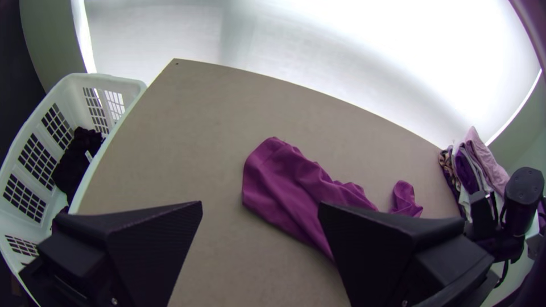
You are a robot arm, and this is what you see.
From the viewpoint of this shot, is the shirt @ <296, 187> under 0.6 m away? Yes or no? Yes
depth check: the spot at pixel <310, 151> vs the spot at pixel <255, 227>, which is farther The spot at pixel <310, 151>
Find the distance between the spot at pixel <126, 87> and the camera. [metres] 0.385 m
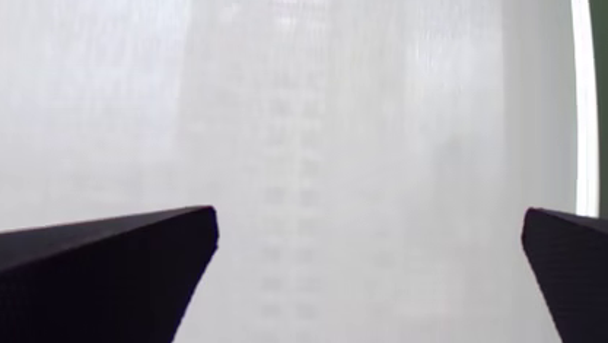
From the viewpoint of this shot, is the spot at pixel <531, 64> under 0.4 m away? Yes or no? No
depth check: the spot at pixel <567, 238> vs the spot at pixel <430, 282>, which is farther The spot at pixel <430, 282>
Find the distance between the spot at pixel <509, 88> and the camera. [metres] 0.630 m
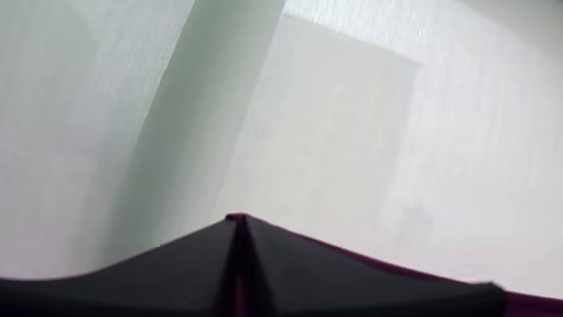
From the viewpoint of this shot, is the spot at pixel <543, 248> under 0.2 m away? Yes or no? No
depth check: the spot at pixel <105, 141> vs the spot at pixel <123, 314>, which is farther The spot at pixel <105, 141>
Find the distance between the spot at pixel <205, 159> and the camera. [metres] 0.501 m
